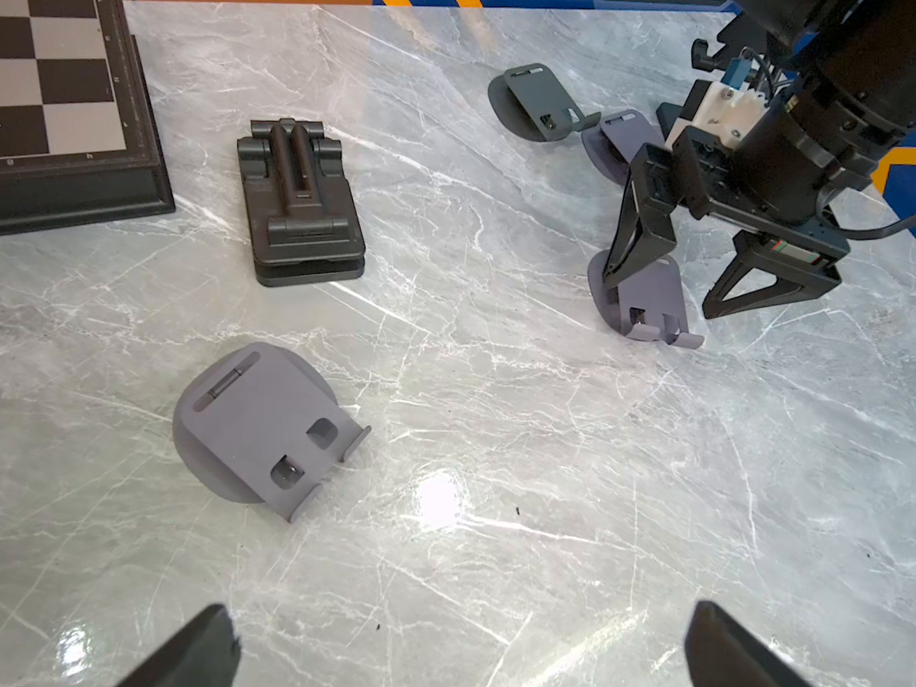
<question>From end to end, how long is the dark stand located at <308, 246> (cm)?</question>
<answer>I'd guess 11.2 centimeters.</answer>
